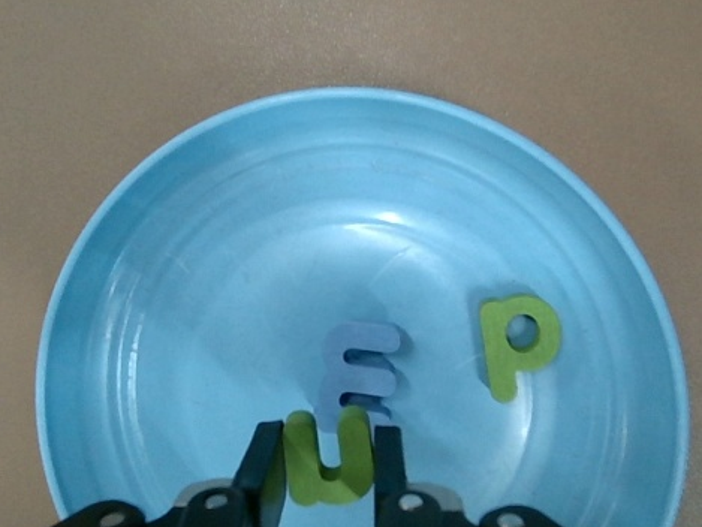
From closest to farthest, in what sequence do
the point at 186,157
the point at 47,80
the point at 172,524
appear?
the point at 172,524 → the point at 186,157 → the point at 47,80

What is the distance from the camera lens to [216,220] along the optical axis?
0.630 ft

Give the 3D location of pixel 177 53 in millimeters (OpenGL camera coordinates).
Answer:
(-61, 73, -202)

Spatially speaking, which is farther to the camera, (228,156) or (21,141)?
(21,141)

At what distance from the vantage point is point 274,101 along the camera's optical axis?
0.570 feet

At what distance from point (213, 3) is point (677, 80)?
0.15 meters

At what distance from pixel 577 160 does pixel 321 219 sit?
85 mm

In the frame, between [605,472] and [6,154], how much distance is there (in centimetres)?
23.4

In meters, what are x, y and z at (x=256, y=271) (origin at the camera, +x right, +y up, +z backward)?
(-0.032, -0.003, -0.197)

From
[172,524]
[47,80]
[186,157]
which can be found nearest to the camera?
[172,524]

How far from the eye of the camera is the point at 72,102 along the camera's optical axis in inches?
8.25

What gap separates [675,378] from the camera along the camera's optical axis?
0.16 meters

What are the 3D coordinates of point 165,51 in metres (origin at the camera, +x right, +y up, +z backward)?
(-0.065, 0.074, -0.203)

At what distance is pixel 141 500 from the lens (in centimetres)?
20.3

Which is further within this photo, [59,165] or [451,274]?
[59,165]

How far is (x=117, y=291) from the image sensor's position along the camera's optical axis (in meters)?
0.19

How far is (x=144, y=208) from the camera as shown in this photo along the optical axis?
7.33 inches

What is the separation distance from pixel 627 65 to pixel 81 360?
20.3 centimetres

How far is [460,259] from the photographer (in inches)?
7.34

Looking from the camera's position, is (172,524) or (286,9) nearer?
(172,524)

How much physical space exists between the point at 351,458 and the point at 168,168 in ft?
0.34

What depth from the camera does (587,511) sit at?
7.09 inches

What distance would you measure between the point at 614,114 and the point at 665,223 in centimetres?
3.9
